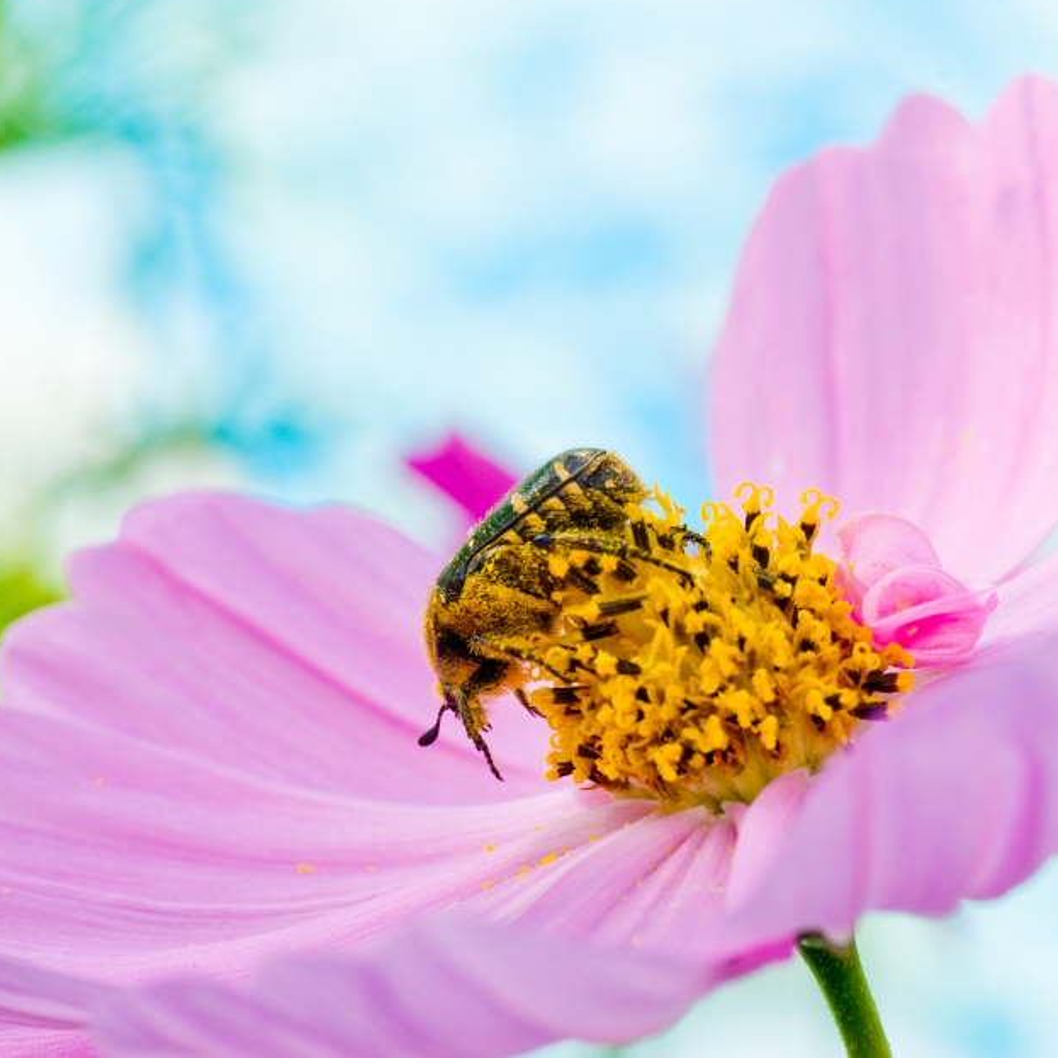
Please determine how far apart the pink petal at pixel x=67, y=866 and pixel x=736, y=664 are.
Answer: roughly 0.9 inches
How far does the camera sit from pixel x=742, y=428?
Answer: roughly 4.2 inches
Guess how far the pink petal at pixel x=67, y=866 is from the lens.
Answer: roughly 3.6 inches
